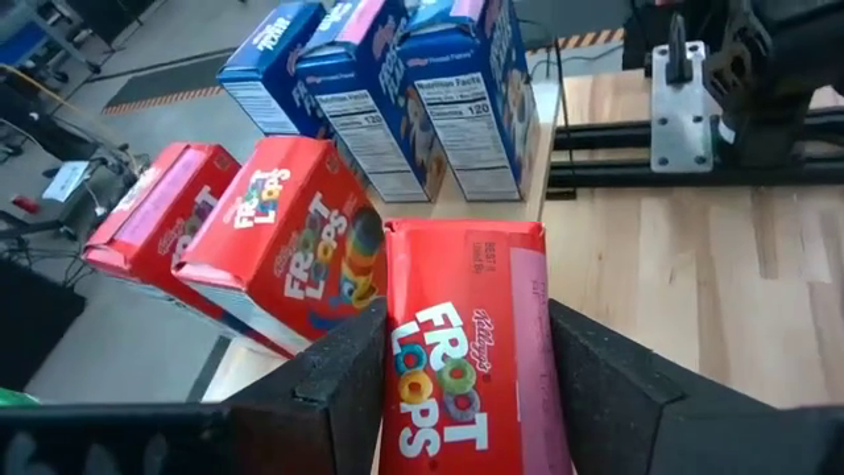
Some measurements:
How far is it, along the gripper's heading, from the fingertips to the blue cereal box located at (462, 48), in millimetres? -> 117 millimetres or so.
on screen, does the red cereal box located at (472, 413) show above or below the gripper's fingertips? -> The red cereal box located at (472, 413) appears below the gripper's fingertips in the 2D image.
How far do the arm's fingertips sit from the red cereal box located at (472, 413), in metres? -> It measures 0.029 metres.
